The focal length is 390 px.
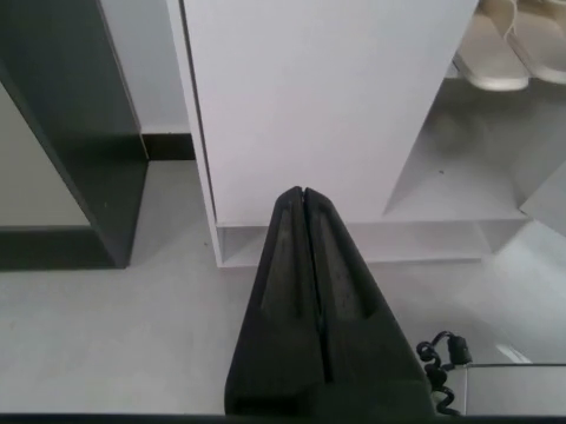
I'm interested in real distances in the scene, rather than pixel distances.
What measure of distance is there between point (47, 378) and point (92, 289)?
0.14m

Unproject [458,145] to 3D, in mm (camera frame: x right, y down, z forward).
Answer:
(285, -108, 637)

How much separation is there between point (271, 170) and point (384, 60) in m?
0.17

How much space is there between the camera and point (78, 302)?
0.59 meters

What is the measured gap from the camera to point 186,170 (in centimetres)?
74.9

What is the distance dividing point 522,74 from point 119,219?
0.56 metres

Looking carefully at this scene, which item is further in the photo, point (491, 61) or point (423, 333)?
point (423, 333)

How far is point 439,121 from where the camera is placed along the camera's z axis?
66.0 cm

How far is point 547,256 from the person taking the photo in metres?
0.69

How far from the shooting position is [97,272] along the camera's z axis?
62.3 centimetres

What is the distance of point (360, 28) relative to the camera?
319 millimetres

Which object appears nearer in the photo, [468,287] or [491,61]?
[491,61]

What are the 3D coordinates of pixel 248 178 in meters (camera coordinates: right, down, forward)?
(-0.042, -0.040, 0.468)

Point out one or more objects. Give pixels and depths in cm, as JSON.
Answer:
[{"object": "slippers", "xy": [520, 42], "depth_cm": 43.7}]

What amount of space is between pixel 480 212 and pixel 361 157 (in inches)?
9.58

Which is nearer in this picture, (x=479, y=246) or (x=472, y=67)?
(x=472, y=67)

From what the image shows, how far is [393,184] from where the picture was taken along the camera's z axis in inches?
20.02

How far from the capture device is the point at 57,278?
2.001 ft
